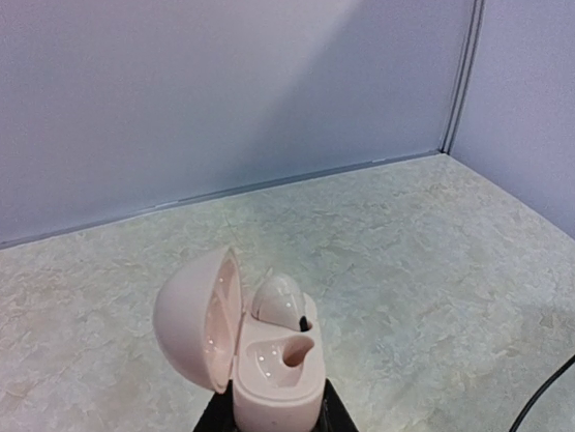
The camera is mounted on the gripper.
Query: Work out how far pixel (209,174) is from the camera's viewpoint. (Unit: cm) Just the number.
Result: 64.8
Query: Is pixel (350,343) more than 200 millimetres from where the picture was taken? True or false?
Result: True.
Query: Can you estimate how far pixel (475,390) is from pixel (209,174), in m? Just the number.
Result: 0.558
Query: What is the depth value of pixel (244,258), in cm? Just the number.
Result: 51.6
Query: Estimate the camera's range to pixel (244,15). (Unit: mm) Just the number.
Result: 513
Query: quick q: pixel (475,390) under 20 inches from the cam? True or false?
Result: True.
